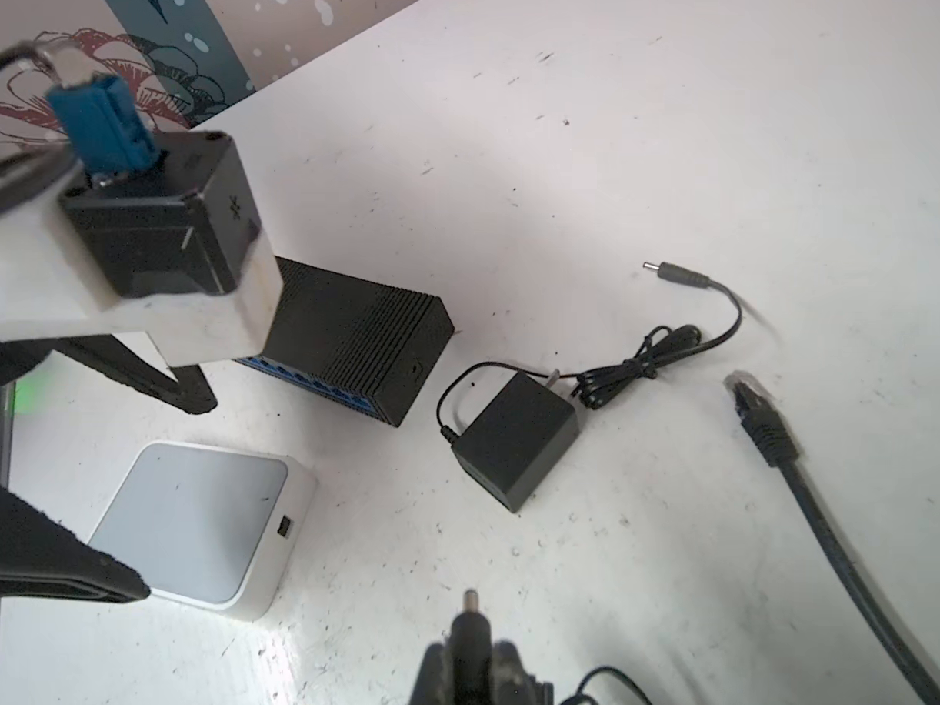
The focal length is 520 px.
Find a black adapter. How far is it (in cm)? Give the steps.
Position in the image: (517, 439)
Endpoints: (473, 477), (550, 390)
Size in pixels = sqrt((550 - 473)^2 + (477 - 390)^2) = 116 px
True size ≈ 5.0 cm
Depth = focal length * true size / size in pixels = 520 * 5.0 / 116 = 22.4 cm
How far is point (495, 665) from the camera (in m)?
0.085
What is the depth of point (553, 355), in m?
0.278
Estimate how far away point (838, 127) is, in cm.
31.8
